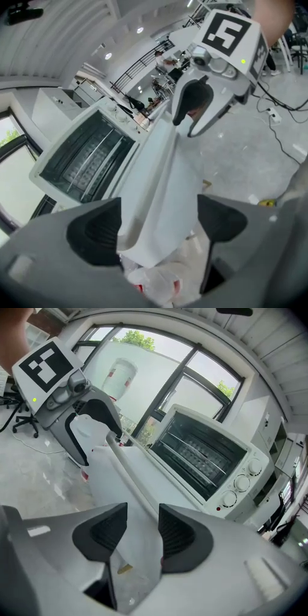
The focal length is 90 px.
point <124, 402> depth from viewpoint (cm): 117.8
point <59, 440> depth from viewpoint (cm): 9.6
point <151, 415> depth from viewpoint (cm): 119.3
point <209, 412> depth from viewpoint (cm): 121.6
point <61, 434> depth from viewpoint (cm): 9.6
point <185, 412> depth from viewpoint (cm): 32.9
